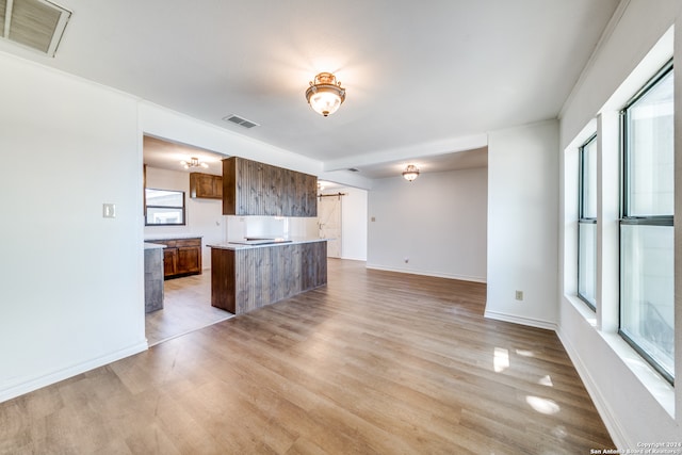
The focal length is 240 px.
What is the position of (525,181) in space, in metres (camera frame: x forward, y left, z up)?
(3.13, -2.37, 0.59)

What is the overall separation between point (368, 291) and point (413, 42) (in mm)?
3927

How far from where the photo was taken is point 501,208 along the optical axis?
328 centimetres

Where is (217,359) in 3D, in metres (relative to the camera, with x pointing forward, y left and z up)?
(2.31, 1.17, -1.25)

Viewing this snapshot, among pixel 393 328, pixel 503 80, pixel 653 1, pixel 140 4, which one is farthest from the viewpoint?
pixel 393 328

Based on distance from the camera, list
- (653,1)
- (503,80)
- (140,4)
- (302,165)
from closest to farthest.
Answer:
(653,1), (140,4), (503,80), (302,165)

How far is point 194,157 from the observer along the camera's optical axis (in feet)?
15.6

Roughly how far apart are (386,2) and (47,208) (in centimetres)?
297

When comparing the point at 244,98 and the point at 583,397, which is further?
the point at 244,98

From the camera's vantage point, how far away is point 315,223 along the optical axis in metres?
9.28

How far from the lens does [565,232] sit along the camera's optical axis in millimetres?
2670

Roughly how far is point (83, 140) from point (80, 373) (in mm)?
2047

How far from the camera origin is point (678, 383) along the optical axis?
0.94 m

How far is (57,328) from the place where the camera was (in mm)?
2043

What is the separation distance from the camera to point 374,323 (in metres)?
3.18

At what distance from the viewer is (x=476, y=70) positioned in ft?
6.56

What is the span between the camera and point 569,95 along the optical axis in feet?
7.84

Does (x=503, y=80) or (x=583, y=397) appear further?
(x=503, y=80)

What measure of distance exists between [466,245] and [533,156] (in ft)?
9.97

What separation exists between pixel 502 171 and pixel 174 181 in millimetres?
6974

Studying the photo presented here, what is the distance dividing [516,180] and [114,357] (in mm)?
4882

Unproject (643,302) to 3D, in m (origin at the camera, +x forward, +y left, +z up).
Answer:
(1.48, -1.83, -0.45)
